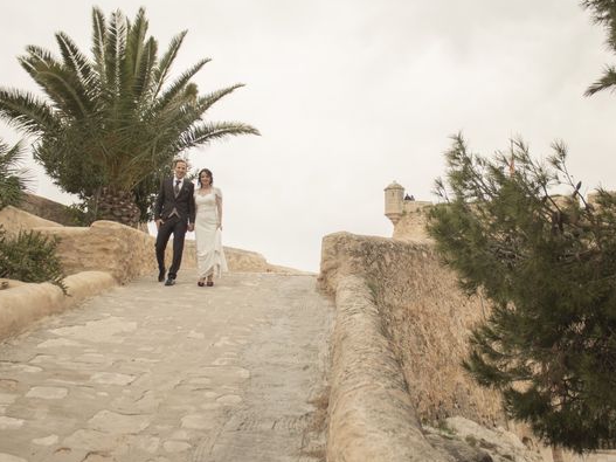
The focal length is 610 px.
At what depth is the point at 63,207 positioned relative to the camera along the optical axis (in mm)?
14213

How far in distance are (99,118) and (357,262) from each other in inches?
296

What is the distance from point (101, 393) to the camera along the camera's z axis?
3.44m

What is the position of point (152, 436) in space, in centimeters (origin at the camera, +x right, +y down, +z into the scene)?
(-75, 99, 295)

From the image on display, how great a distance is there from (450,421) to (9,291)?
14.4 ft

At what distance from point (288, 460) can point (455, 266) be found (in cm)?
202

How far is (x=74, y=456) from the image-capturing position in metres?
2.67

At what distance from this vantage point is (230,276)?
8.25 m

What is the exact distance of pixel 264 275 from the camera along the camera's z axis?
839cm

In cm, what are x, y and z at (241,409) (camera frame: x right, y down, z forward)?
(-37, 99, 336)

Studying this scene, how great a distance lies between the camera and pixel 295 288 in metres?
7.10

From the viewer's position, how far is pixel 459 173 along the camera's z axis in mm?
4140

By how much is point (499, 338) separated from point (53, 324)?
3.39 meters

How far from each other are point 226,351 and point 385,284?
232 cm

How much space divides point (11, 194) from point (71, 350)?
4353 millimetres

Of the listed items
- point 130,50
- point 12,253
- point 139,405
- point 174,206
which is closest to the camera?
point 139,405

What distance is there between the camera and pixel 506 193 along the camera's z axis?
360 cm

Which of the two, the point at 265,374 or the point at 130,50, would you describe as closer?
the point at 265,374

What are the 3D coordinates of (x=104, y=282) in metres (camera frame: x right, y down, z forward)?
(-2.10, 0.53, 6.34)

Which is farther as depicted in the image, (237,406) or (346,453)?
(237,406)

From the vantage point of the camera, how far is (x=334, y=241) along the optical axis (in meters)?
6.19

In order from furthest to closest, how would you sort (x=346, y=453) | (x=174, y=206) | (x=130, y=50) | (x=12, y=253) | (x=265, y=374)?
(x=130, y=50) > (x=174, y=206) > (x=12, y=253) > (x=265, y=374) > (x=346, y=453)

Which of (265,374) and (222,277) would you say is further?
(222,277)
